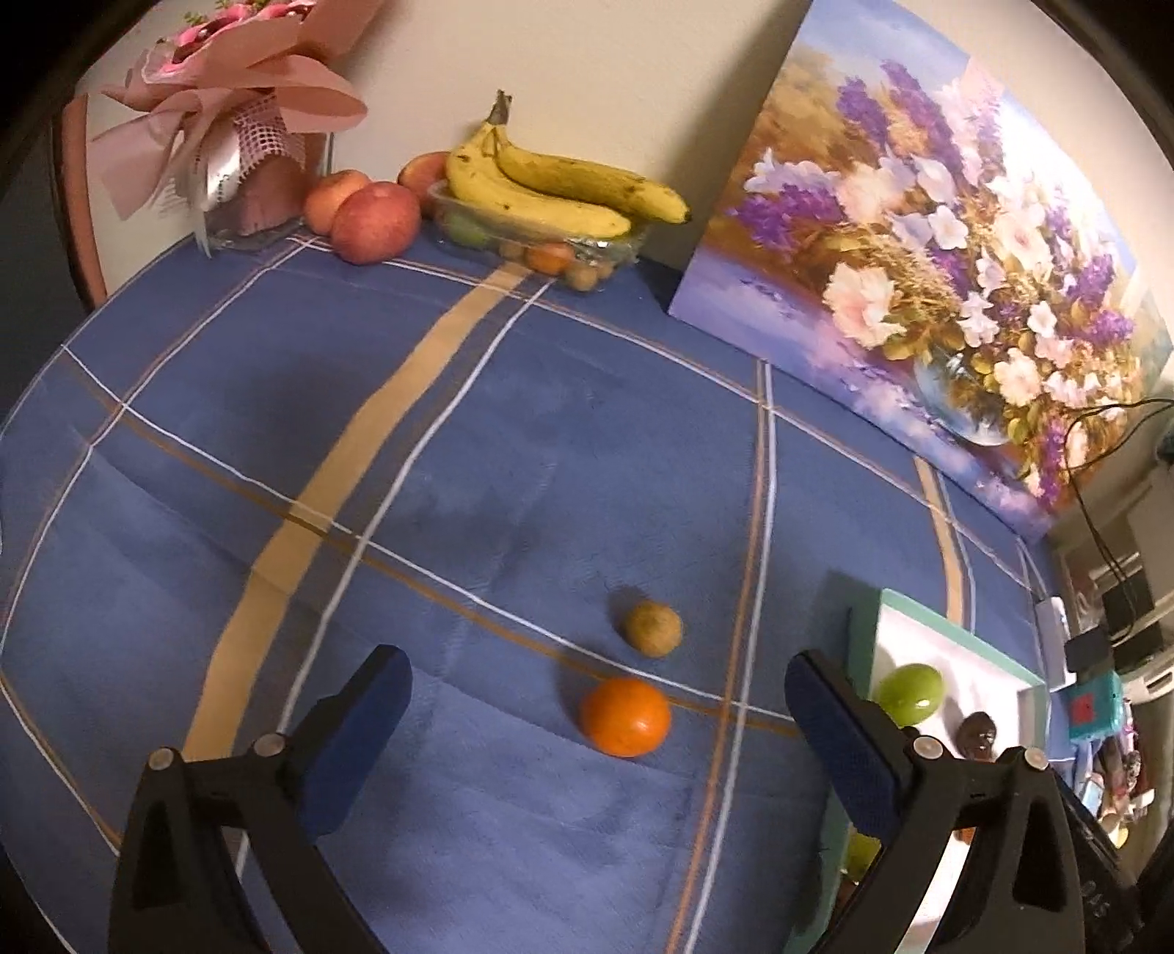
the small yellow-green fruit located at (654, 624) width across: 2.6 centimetres
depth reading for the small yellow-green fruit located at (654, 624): 19.2 centimetres
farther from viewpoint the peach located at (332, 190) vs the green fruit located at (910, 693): the peach
